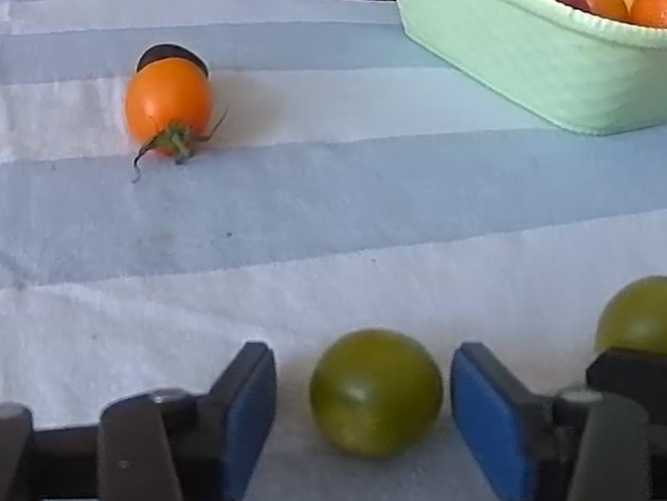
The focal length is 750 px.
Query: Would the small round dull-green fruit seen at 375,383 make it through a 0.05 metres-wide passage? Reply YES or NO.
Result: YES
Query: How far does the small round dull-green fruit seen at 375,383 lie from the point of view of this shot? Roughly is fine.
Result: It's about 6 inches away.
